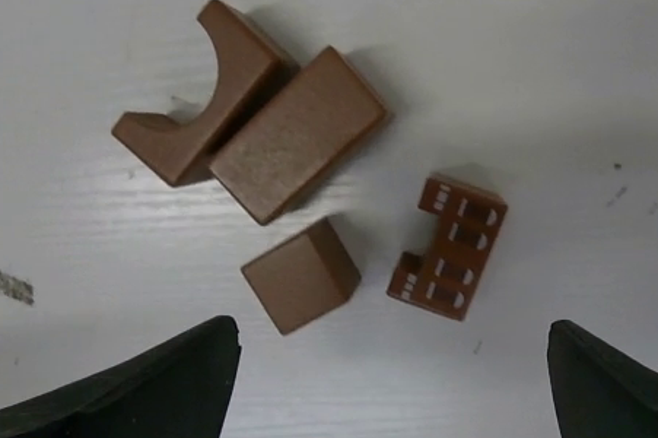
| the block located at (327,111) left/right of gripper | Left |
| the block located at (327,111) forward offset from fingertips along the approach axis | 7.7 cm |
